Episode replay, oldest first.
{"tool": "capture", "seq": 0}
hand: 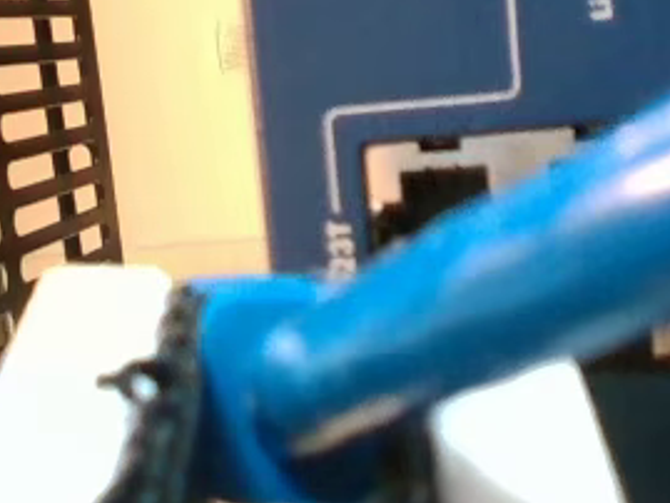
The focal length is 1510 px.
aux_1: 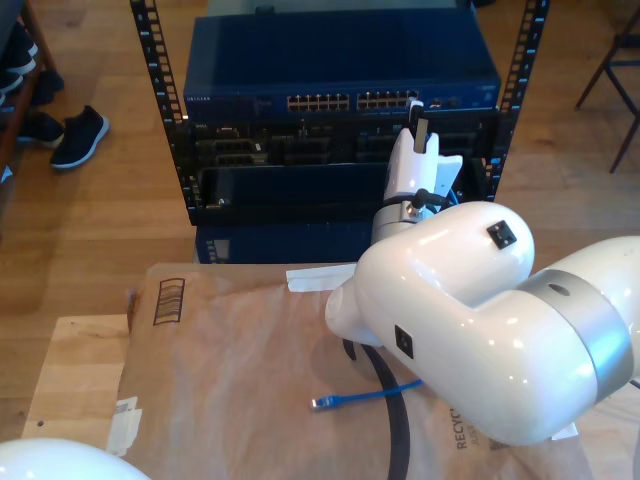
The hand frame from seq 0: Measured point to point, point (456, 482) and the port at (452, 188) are 46 mm apart.
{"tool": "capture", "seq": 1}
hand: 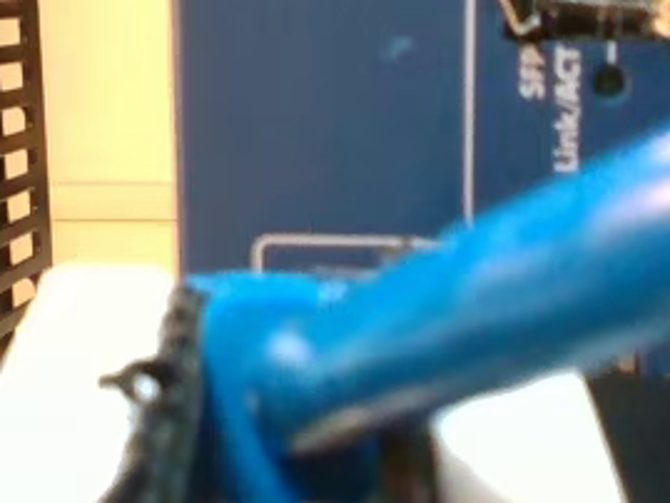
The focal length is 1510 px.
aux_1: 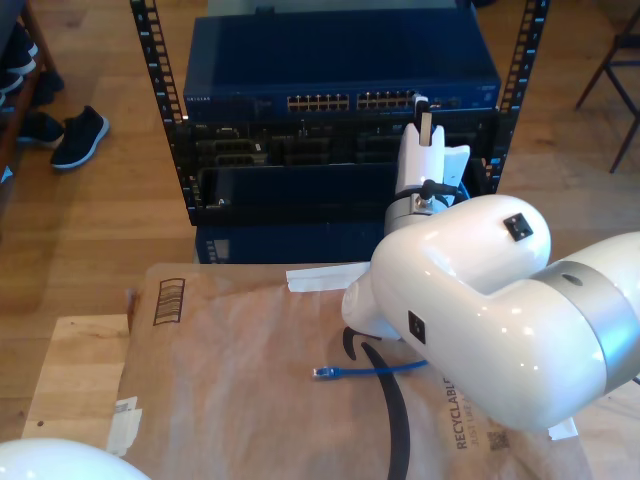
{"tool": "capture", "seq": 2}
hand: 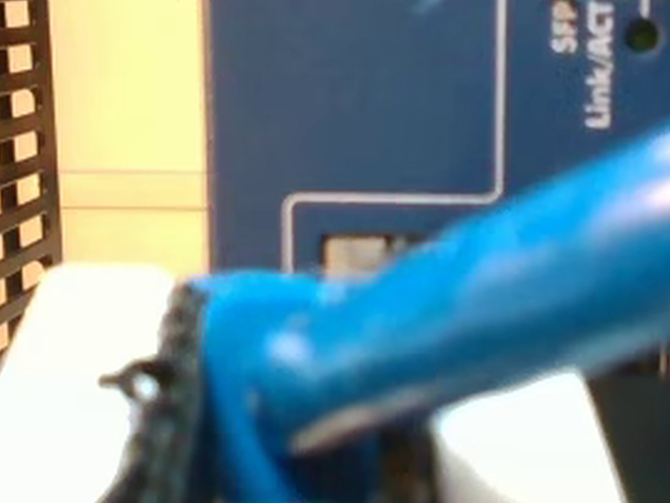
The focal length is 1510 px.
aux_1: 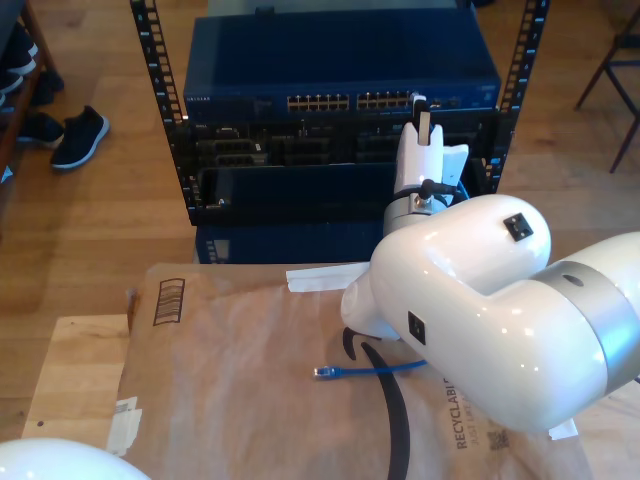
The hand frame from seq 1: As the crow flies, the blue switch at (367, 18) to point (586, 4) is 16 mm.
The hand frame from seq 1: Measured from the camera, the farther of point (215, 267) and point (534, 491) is point (215, 267).
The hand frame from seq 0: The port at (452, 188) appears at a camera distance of 126 mm.
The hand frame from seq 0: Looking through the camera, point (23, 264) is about 454 mm away.
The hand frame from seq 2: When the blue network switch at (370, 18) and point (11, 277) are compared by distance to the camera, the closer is the blue network switch at (370, 18).
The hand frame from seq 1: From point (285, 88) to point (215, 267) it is 15 mm.
